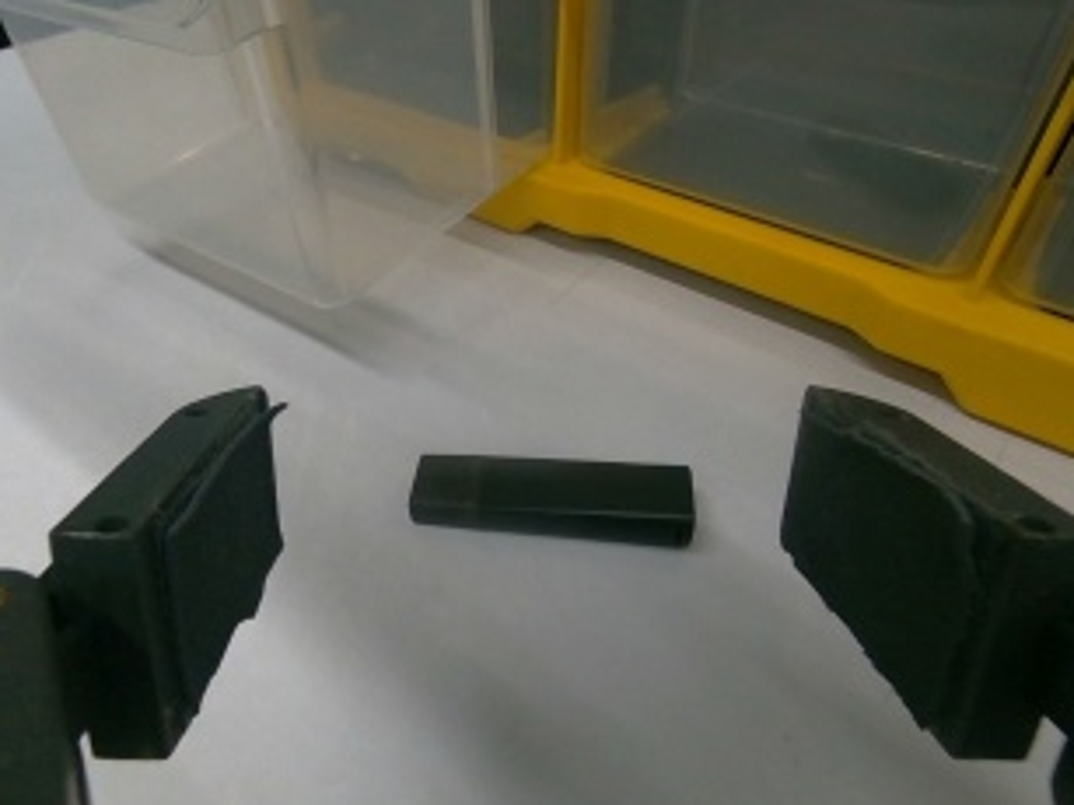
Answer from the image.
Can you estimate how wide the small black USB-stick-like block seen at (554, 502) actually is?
1.6 cm.
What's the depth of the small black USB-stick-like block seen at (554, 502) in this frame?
16.2 cm.
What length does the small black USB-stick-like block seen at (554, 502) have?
6.0 cm.
